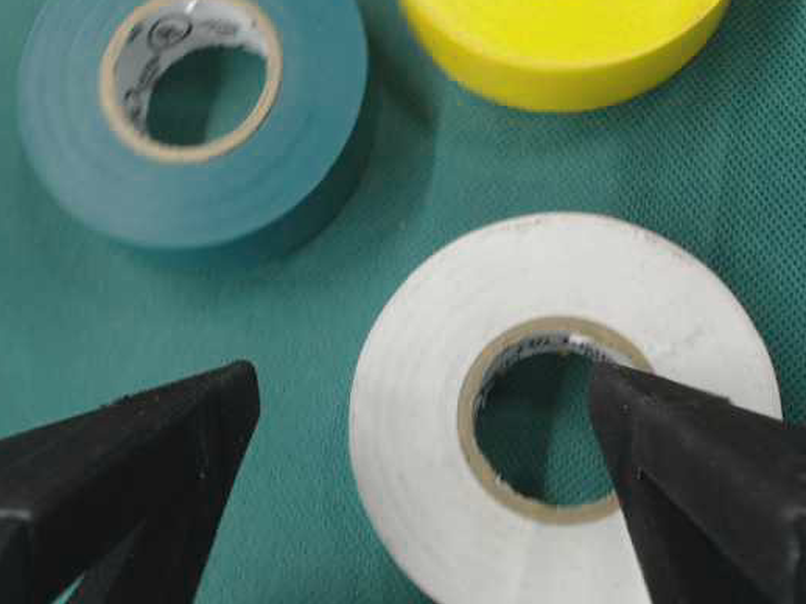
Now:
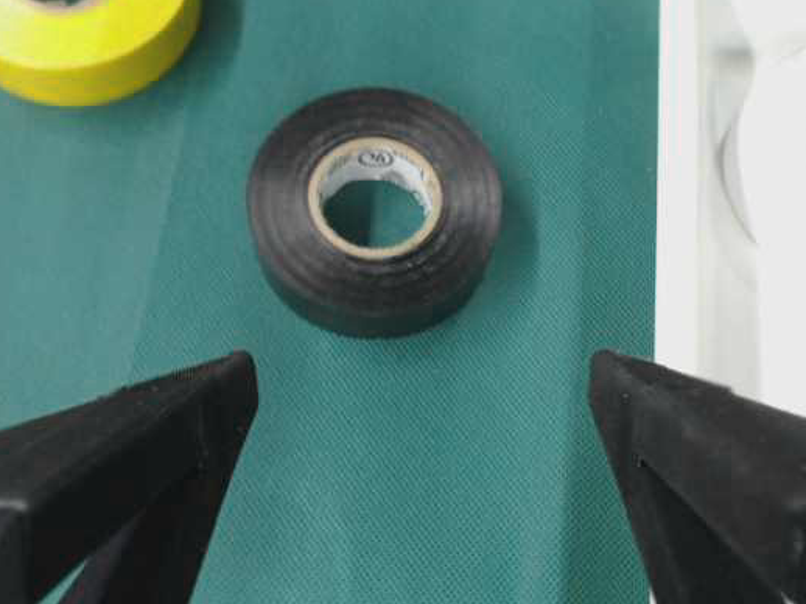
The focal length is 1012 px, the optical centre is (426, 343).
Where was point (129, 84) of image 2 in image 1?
[645, 80]
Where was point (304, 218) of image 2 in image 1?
out of view
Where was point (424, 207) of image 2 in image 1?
out of view
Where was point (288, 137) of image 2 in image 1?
out of view
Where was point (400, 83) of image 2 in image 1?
out of view
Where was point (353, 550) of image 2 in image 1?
out of view
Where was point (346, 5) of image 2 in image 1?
out of view
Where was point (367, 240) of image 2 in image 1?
out of view
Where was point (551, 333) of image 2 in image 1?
out of view
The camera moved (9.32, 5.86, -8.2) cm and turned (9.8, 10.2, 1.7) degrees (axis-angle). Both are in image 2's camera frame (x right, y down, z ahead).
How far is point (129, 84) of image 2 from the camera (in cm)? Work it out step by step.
Same point in image 1: (645, 80)
Lens distortion: small
Without the rotation = (645, 80) rotated by (-9.8, -10.2, -1.7) degrees = (453, 259)
Shift in x = 453 − 129 = 324 px
Pixels from centre = 453 − 426 = 27 px
Depth = (focal length × move right − pixels from centre × move ahead) / shift = (1012 × 9.32 − 27 × (-8.2)) / 324 = (9431.84 − (-221.4)) / 324 = 9653.24 / 324 = 29.8 cm
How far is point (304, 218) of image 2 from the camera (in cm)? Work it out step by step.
Same point in image 1: out of view, so can't triangulate
Depth ≈ 27.2 cm
